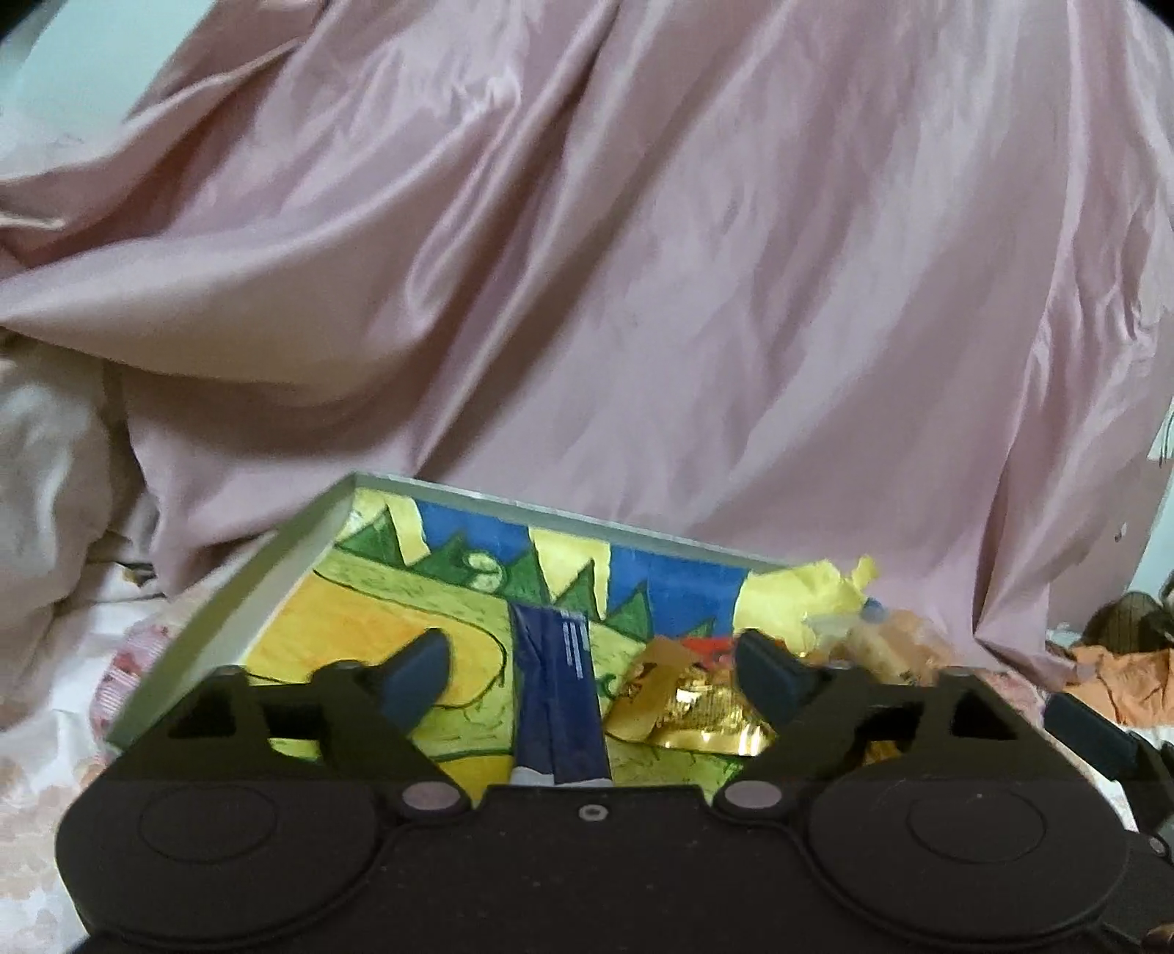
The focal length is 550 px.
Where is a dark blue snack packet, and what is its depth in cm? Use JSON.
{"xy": [558, 726], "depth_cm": 20.2}
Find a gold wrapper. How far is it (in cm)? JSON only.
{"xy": [696, 716], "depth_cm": 21.7}
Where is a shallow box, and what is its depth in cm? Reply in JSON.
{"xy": [241, 588], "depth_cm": 19.9}
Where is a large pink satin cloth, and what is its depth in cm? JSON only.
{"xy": [622, 255], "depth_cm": 41.0}
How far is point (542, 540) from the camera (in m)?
0.34
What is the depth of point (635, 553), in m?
0.35
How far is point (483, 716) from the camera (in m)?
0.21
